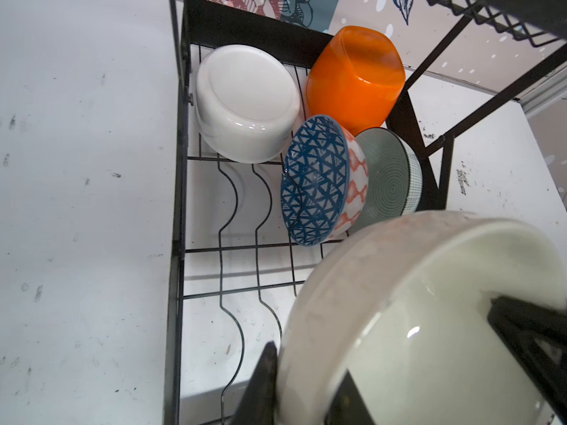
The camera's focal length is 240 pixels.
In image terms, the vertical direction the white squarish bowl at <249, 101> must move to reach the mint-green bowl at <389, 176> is down.
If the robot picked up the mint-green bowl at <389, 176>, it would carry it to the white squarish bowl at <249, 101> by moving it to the left in the frame.
